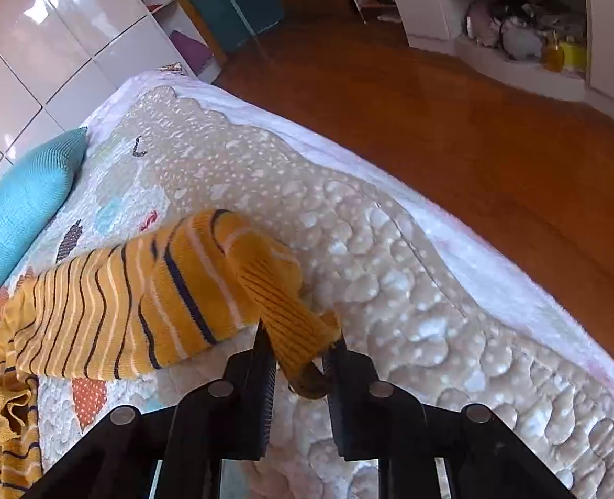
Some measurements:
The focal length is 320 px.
<question>So which is further, the quilted bed at (432,301) or the spot at (35,320)? Answer 'N/A' if you can't see it.</question>
<answer>spot at (35,320)</answer>
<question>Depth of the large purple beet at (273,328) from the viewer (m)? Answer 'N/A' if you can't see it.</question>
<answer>N/A</answer>
<question>distance from camera to the spot at (205,191) (m)?</question>
<answer>0.244</answer>
<question>Depth of the spot at (100,156) from the viewer (m)?</question>
<answer>0.492</answer>
